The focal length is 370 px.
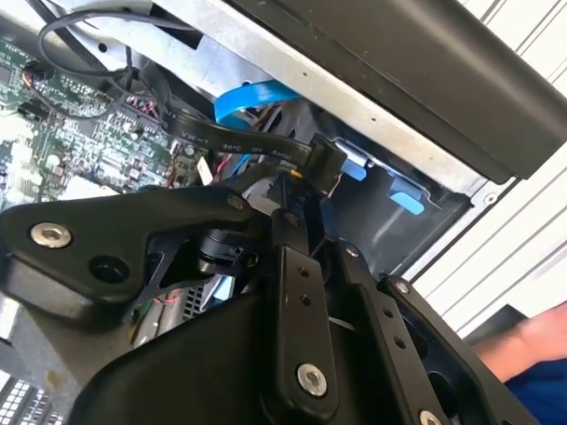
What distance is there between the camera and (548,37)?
26.6 centimetres

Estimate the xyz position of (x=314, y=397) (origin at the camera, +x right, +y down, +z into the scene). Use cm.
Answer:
(0.5, 3.2, 6.3)

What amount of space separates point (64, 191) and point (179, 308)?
0.138m

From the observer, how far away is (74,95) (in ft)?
0.850

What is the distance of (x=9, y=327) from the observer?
0.067m

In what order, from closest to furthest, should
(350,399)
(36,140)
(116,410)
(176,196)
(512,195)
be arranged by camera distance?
(116,410) < (350,399) < (176,196) < (36,140) < (512,195)

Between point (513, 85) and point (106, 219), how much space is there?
13.1 centimetres

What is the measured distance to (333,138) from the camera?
0.463 feet

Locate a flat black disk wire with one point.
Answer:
(240, 147)

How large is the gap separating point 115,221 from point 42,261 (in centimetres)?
1.9

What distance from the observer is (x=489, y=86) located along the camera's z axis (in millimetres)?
120

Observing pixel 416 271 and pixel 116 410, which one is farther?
pixel 416 271

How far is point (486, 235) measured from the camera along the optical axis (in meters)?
0.368

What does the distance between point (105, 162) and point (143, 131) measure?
42 mm

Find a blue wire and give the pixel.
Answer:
(249, 98)

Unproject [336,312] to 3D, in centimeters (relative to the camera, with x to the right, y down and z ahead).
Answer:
(1.5, 2.9, 10.5)

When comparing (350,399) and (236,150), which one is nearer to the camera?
(350,399)

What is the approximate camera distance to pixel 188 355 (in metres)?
0.067

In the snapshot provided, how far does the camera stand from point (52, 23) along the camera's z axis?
16.5cm
